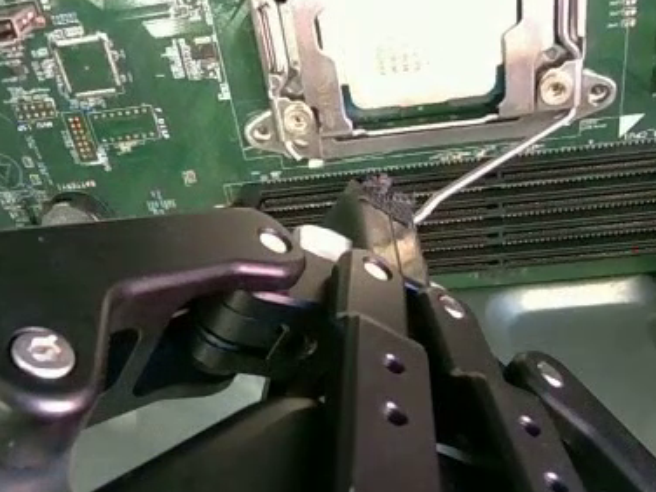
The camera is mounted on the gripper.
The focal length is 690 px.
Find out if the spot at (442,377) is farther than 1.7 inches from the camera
yes
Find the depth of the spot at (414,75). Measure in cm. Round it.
18 centimetres
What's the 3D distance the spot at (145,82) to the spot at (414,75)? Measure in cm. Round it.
8 centimetres
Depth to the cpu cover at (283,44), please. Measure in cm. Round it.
18 centimetres
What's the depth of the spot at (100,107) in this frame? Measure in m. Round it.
0.20 metres
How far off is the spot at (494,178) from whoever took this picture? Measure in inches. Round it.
8 inches
